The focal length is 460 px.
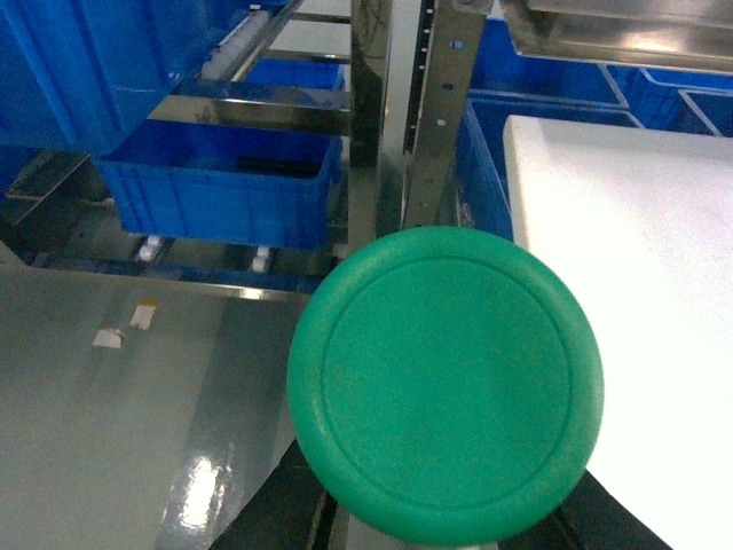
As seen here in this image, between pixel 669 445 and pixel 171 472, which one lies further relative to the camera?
pixel 171 472

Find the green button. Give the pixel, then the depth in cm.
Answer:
(444,383), 6.5 cm

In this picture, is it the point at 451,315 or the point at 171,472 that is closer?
the point at 451,315

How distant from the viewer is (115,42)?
37.7 cm

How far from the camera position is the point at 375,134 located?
544 mm

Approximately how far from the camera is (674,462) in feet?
0.884

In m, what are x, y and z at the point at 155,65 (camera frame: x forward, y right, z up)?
(0.448, -0.221, 0.218)

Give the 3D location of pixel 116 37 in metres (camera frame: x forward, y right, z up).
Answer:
(0.377, -0.219, 0.208)

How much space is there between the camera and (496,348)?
6.5 cm

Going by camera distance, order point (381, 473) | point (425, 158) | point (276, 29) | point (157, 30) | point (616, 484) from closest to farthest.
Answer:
point (381, 473), point (616, 484), point (157, 30), point (425, 158), point (276, 29)

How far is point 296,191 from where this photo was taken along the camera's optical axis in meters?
0.809

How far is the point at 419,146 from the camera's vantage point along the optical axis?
58.3cm

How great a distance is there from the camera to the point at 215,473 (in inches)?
35.55

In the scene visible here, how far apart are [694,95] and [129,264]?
125.4cm

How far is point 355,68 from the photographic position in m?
0.473

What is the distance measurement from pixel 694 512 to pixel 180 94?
1.925 feet

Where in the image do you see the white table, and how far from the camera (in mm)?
(641, 311), 331 mm

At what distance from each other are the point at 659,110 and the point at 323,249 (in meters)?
0.850

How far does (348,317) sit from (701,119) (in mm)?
1176
